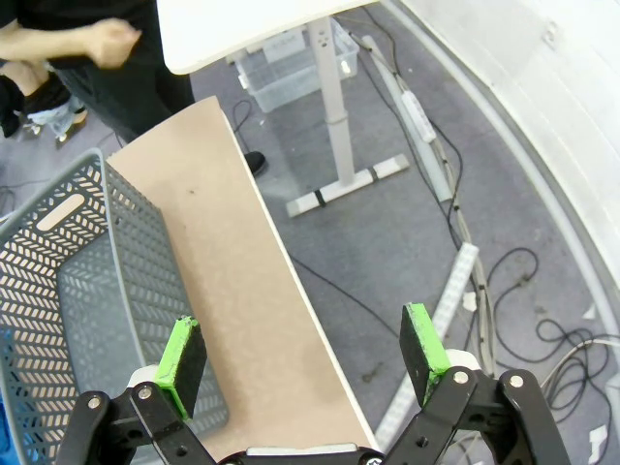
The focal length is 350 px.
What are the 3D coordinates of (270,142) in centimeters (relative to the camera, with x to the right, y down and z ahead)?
(-17.0, -43.7, 150.5)

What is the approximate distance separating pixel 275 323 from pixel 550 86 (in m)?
1.24

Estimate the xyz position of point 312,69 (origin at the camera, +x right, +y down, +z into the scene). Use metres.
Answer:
(0.014, -0.743, 1.389)

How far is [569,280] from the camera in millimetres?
1096

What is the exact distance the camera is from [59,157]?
5.790 ft

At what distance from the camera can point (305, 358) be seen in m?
0.32

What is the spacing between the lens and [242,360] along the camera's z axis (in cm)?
33.2

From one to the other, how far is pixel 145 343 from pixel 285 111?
4.828 ft

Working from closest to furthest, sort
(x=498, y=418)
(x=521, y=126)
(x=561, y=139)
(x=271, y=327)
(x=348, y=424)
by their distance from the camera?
1. (x=498, y=418)
2. (x=348, y=424)
3. (x=271, y=327)
4. (x=561, y=139)
5. (x=521, y=126)

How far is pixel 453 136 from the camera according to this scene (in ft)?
4.48

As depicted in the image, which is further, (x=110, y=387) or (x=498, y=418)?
(x=110, y=387)

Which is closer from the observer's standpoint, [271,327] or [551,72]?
[271,327]

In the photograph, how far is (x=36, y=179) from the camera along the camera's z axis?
5.775ft

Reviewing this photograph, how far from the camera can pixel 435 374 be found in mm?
97

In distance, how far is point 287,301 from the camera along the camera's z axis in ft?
1.12

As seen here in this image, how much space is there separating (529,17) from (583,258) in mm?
929

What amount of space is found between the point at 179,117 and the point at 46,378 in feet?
1.28

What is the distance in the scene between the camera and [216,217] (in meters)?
0.39

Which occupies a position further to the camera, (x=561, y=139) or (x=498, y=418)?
(x=561, y=139)

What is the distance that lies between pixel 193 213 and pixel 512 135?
141.9cm

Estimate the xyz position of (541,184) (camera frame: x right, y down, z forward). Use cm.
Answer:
(95.9, -23.7, 121.9)

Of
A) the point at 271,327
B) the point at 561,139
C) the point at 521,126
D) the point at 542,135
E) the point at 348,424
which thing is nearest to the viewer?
the point at 348,424

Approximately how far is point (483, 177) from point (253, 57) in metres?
1.28
